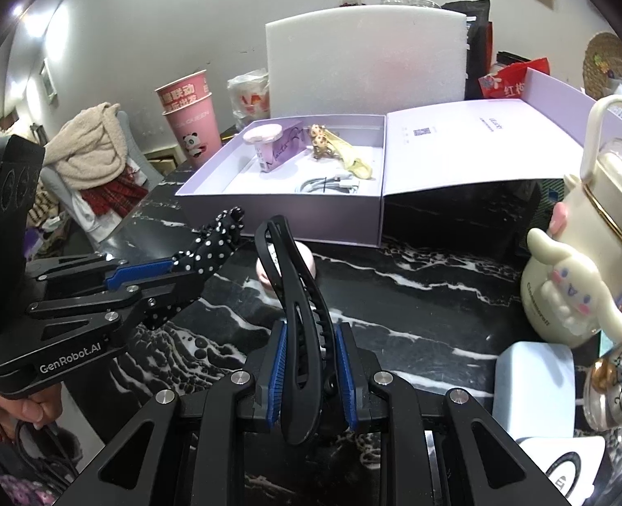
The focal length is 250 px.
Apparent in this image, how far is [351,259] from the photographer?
8.83 inches

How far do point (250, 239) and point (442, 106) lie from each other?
1.004 feet

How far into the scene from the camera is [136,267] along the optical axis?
0.131 m

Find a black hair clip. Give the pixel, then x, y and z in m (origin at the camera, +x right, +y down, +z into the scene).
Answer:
(294, 310), at (-0.007, 0.026, 0.113)

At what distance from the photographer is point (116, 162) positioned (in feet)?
2.262

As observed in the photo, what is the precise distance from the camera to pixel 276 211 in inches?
8.90

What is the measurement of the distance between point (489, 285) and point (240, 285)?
0.739 ft

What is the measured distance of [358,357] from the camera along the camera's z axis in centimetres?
8.6

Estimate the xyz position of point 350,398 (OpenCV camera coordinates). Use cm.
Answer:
(1.2, 4.5, 6.8)

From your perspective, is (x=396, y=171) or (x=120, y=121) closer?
(x=396, y=171)

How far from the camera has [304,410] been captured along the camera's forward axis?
0.258 feet

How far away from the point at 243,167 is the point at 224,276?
212 mm

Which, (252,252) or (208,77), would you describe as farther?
(208,77)

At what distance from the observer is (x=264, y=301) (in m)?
0.208

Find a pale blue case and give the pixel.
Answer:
(534,388)

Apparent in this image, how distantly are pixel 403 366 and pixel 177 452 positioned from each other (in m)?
0.148

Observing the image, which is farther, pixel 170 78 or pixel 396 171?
pixel 170 78

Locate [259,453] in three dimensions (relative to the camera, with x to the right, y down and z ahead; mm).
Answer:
(-34, 130, 124)

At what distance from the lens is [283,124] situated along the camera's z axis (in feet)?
1.225
